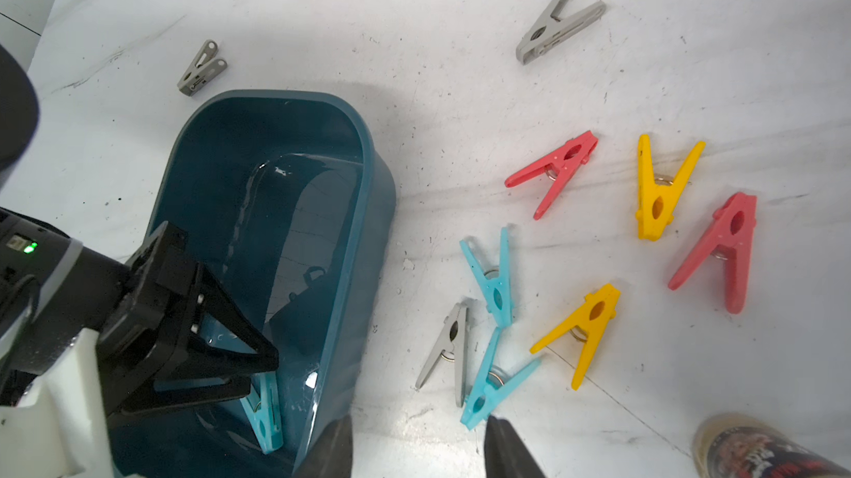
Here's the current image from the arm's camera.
aligned with the blue clothespin at (x=494, y=287) within 2 cm?
A. No
B. Yes
Answer: A
